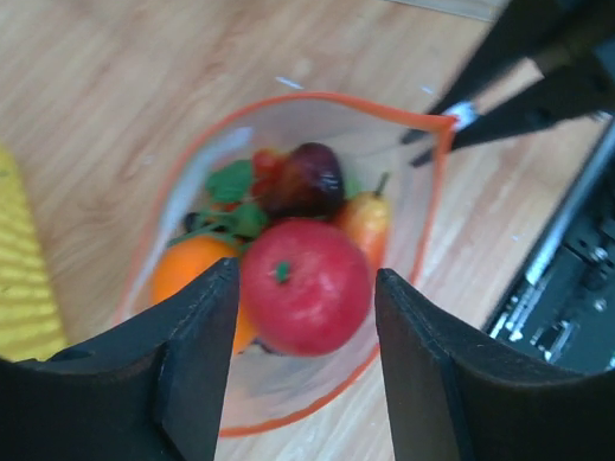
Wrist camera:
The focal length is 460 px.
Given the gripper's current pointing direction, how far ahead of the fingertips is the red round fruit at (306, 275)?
4.9 cm
